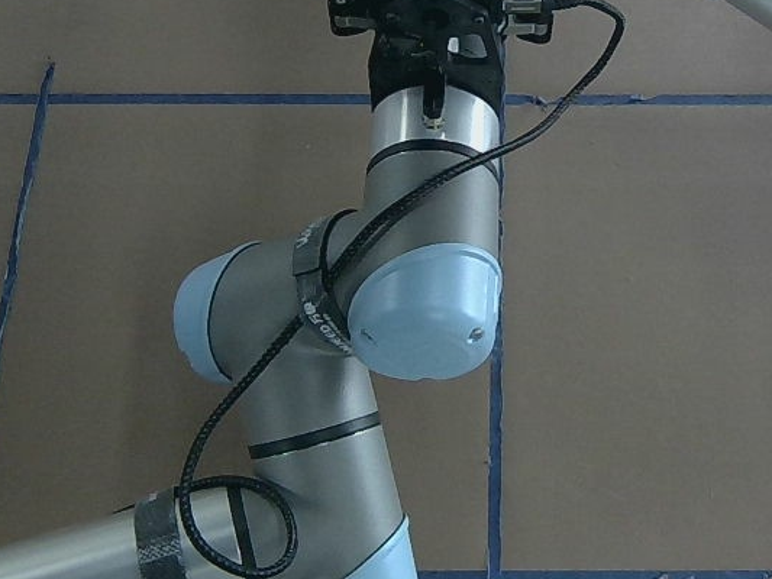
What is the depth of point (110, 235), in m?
0.852
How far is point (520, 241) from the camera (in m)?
0.853
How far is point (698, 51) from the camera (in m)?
0.917
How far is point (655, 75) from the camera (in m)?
0.905
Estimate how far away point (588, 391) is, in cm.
80.6
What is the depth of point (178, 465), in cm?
78.5
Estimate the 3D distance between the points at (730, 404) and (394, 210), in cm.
39.2
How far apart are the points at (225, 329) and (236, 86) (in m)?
0.392
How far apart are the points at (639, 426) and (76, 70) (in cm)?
58.0
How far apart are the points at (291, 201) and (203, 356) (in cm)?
30.3
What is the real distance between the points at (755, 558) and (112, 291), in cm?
55.2
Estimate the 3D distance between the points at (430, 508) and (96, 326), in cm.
31.0
